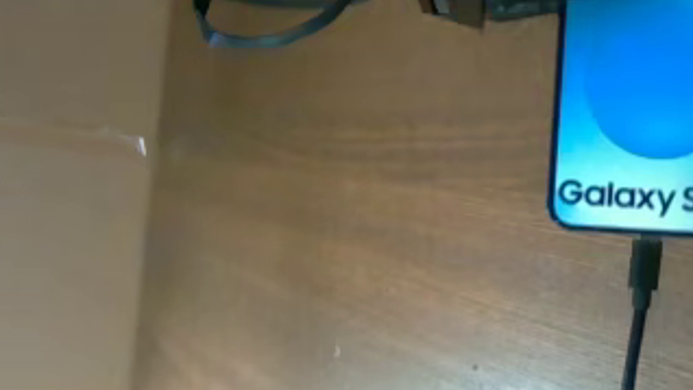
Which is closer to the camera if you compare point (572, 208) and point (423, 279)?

Point (572, 208).

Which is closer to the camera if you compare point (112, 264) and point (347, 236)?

Point (347, 236).

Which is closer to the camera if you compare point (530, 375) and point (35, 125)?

Point (530, 375).

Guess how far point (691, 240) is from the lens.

Approximately 26.2 centimeters.

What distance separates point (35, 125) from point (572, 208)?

Approximately 70.6 centimeters.

